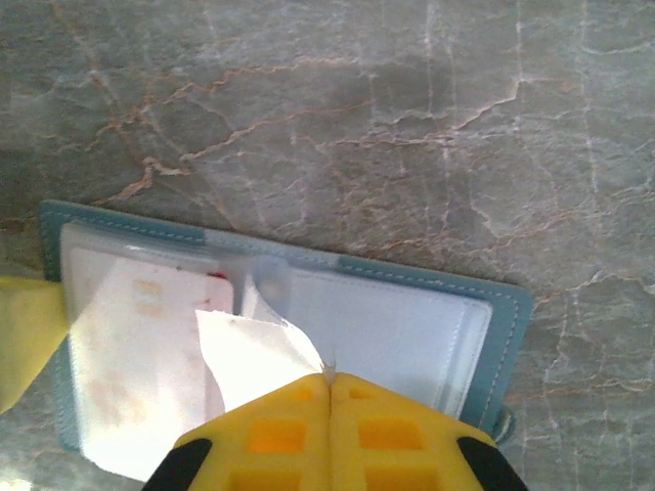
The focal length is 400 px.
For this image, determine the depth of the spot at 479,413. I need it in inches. Roughly 5 in.
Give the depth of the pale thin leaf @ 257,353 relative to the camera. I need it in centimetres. Roughly 12 cm.
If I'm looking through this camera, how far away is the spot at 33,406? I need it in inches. Roughly 6 in.
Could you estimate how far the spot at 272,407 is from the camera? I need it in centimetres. Roughly 7 cm.
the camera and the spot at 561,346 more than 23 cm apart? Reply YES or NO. NO.
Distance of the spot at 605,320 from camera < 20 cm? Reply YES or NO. YES.
